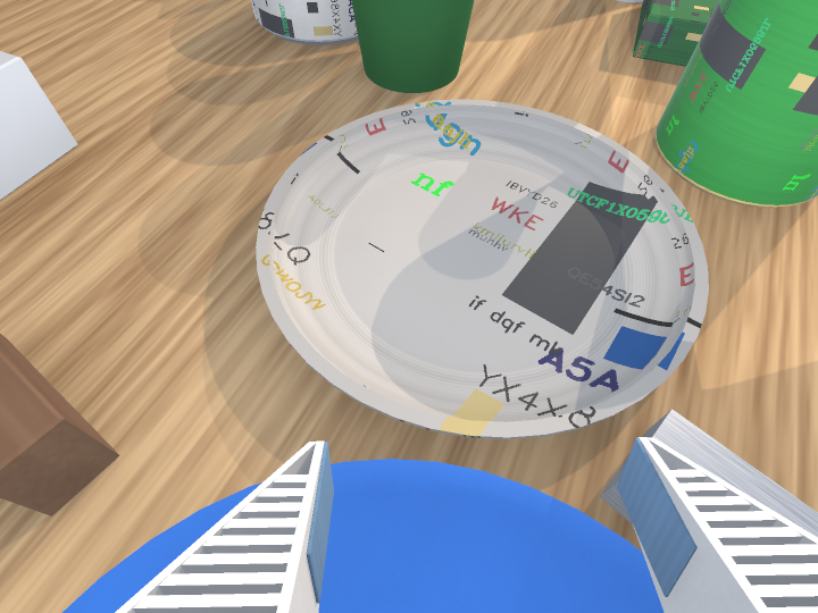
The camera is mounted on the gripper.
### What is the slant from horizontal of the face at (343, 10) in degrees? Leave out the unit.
90

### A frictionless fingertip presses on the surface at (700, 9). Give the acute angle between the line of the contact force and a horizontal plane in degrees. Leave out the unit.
90

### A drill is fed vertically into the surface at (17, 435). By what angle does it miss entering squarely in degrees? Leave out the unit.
0

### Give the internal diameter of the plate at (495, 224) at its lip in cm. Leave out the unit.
15.2

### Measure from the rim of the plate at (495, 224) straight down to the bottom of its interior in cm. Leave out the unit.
1.3

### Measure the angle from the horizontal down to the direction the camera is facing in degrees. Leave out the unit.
55

